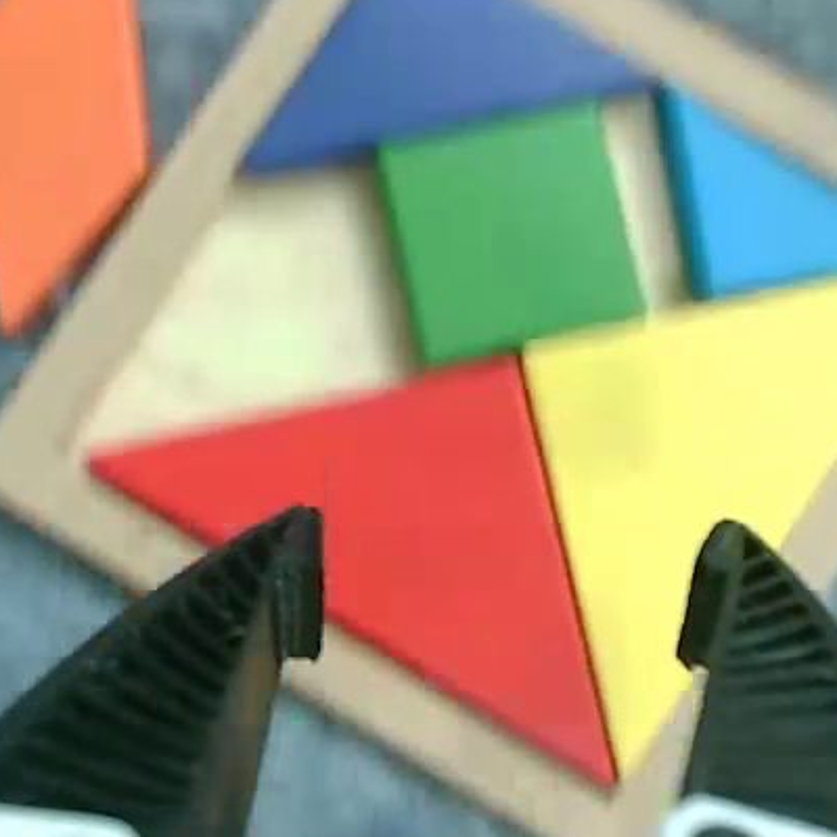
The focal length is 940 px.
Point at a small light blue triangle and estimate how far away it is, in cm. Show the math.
Position in the image: (754, 208)
Endpoints: (718, 297), (797, 161)
Apparent size = √((797 - 718)² + (297 - 161)²) = 157 px
Real size ≈ 2.4 cm
Distance from the camera = focal length · real size / apparent size = 940 · 2.4 / 157 = 14.4 cm
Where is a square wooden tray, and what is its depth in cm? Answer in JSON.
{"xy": [199, 168], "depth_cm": 14.8}
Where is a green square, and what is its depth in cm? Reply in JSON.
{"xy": [513, 231], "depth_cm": 14.5}
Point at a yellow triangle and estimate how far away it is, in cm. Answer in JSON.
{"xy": [714, 419], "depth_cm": 14.4}
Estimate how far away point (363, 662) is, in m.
0.15
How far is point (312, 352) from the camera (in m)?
0.15
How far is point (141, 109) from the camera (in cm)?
15.1
